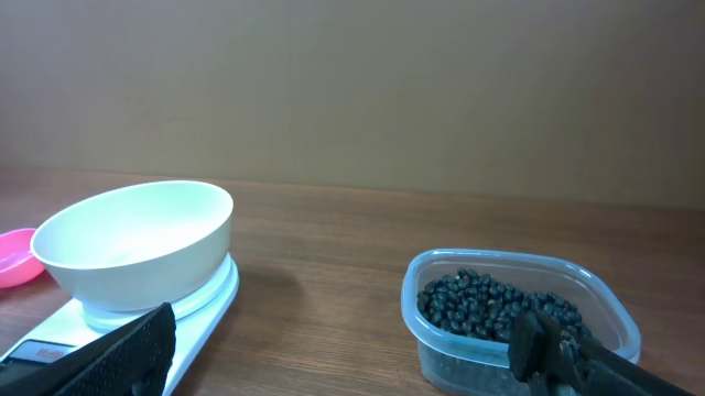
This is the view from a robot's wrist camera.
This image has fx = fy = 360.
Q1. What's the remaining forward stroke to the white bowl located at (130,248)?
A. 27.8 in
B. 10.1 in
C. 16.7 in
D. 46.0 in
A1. B

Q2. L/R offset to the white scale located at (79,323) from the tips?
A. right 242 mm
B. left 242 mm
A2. B

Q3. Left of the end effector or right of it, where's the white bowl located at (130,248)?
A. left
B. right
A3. A

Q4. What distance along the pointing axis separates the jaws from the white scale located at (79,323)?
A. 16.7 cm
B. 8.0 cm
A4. A

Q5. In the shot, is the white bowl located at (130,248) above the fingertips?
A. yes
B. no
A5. A

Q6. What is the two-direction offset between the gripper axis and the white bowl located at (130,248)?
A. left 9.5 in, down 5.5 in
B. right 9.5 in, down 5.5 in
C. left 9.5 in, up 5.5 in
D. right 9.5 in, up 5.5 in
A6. A

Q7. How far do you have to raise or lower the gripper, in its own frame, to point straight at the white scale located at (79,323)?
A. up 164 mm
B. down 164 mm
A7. B

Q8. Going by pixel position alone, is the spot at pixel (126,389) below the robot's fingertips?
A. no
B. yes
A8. B

